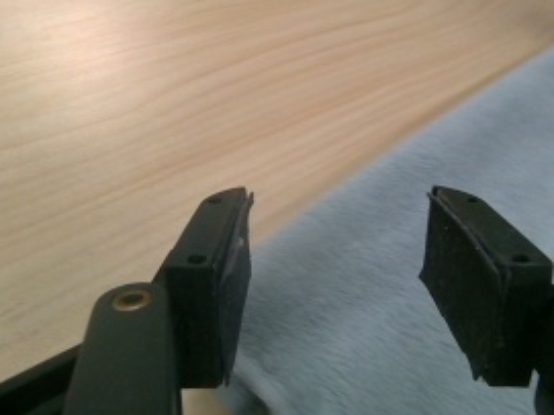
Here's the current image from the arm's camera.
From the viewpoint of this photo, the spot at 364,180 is 20 cm away.
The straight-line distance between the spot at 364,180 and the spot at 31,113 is 15 cm.
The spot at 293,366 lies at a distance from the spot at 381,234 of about 7 cm.
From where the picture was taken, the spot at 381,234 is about 18 cm away.
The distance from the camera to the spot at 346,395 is 14 cm.
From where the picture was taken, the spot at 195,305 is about 7 cm away.
